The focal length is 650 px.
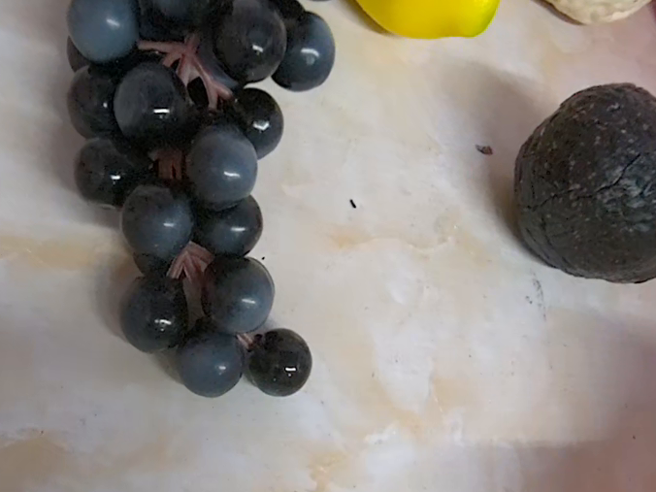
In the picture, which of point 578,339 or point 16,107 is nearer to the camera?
point 16,107

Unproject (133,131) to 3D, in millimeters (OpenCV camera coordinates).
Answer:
(-47, -25, 156)

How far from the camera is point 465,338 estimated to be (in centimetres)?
23.9

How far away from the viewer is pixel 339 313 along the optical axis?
0.211 m

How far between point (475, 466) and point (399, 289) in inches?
2.41

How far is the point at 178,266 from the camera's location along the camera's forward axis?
16.4 centimetres

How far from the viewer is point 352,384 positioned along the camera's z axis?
0.204 m

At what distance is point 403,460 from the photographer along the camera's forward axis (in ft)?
0.674

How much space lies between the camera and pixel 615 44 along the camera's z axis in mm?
366

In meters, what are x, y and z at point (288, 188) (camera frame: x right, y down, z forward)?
(-0.014, -0.016, 0.217)

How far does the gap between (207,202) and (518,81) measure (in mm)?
198

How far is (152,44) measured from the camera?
171 millimetres

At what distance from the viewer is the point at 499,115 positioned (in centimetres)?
29.3

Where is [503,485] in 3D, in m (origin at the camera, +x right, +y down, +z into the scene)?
(0.058, 0.077, 0.225)

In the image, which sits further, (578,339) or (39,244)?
(578,339)

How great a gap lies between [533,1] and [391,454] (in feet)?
0.727

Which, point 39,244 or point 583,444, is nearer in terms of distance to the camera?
point 39,244

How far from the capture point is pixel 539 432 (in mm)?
243

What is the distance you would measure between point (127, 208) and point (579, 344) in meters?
0.194

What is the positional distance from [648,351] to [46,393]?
24.8 centimetres

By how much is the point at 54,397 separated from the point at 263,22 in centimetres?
9.8
